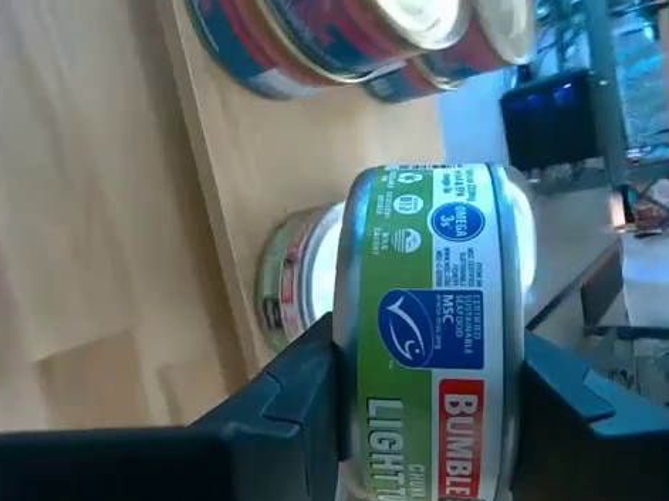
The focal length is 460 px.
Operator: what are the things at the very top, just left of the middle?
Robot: tins with dark teal and red labels
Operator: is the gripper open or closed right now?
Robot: closed around a tin
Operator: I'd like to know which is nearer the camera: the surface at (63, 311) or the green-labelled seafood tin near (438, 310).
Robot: The green-labelled seafood tin near (438, 310).
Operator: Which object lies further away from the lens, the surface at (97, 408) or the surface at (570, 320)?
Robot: The surface at (570, 320).
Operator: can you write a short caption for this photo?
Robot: a black gripper holds a bumble bee tin near a wooden shelf with more tins on it.
